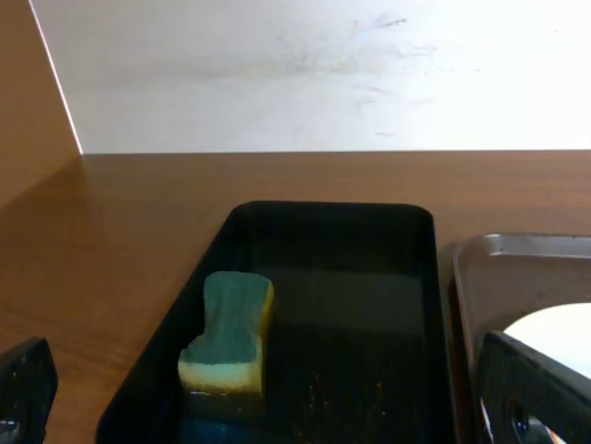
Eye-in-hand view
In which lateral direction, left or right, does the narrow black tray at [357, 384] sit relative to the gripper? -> right
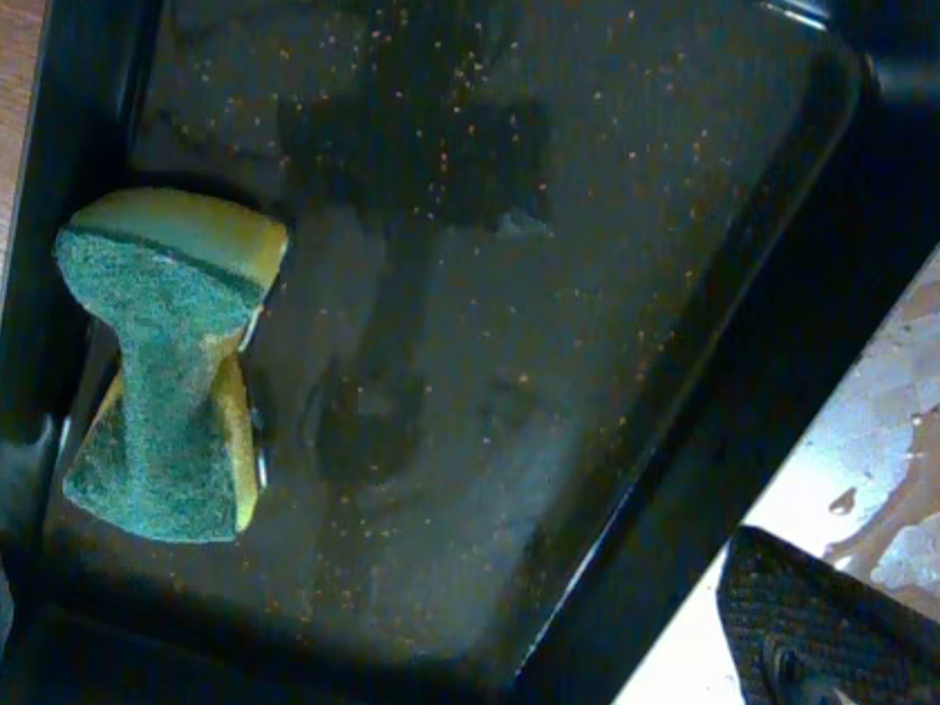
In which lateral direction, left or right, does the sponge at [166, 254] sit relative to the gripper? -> left
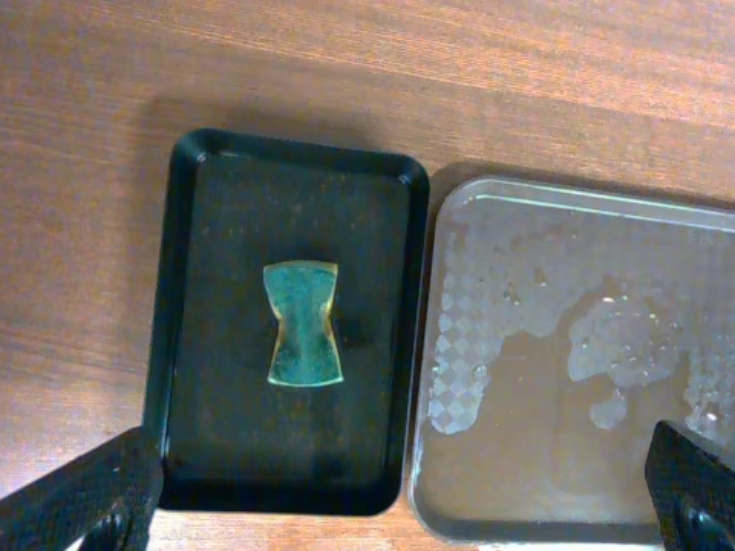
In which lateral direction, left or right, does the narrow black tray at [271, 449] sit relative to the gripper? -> left
